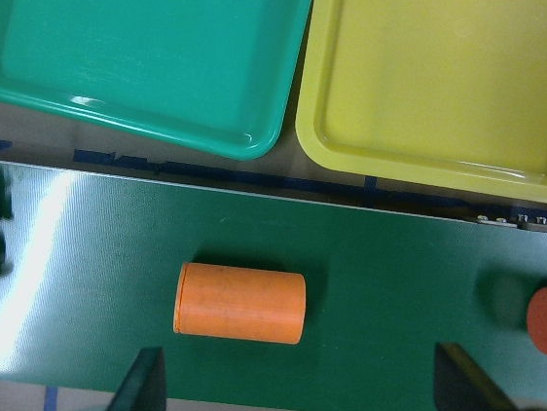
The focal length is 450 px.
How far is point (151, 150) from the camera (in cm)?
37.3
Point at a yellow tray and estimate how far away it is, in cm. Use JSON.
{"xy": [339, 149], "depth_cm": 36.3}
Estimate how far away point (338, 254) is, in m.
0.319
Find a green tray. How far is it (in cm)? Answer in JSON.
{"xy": [18, 87], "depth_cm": 34.9}
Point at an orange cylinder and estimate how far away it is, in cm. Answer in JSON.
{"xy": [239, 302], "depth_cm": 28.3}
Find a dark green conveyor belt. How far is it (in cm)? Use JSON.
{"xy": [387, 252], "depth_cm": 32.0}
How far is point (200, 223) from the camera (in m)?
0.312
